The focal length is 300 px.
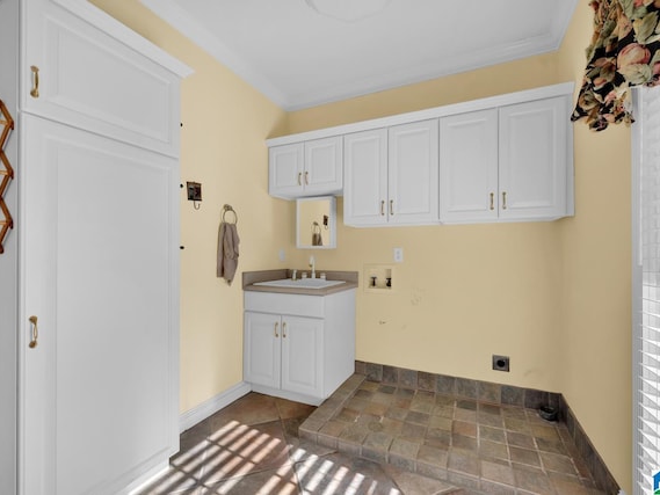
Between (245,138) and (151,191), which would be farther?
(245,138)

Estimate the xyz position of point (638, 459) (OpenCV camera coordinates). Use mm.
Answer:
(1220, 838, 1111)

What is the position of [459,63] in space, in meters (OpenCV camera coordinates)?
(1.06, -1.50, 2.37)

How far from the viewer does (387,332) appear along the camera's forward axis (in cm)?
265

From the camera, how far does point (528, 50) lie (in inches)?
84.9

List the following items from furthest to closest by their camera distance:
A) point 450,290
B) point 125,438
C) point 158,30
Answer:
point 450,290 > point 158,30 > point 125,438

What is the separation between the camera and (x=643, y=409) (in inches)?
42.8

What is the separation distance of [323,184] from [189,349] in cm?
162

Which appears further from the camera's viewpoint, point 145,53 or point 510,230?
point 510,230

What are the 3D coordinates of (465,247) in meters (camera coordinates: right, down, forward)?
(1.10, 0.00, 2.36)

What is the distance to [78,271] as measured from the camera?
136 cm

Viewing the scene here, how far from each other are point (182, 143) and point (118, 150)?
24.0 inches

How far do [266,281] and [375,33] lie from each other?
86.3 inches

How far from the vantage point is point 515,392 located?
2.18 m

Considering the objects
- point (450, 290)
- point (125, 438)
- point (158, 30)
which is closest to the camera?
point (125, 438)

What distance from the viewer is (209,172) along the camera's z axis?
7.44 feet

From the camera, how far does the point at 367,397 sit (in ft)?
7.85

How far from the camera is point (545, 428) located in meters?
1.91

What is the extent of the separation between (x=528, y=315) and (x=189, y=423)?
2.55 m

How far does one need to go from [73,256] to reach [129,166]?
499 millimetres

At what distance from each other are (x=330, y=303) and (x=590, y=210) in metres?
1.75

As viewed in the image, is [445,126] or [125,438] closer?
[125,438]

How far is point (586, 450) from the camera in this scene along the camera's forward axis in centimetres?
157
